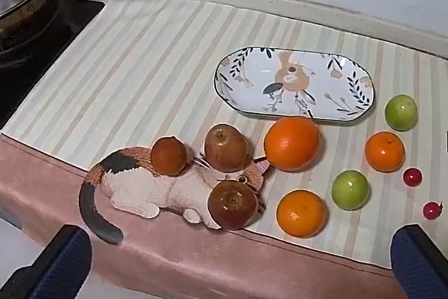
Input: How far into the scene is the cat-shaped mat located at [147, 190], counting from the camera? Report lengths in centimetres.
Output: Approximately 53 cm
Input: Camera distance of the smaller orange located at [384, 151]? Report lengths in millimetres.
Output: Approximately 517 mm
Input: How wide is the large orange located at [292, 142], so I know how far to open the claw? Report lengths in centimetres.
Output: Approximately 8 cm
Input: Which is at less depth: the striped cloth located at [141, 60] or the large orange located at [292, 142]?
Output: The large orange
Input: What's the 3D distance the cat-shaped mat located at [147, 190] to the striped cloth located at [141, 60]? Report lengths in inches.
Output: Approximately 11 in
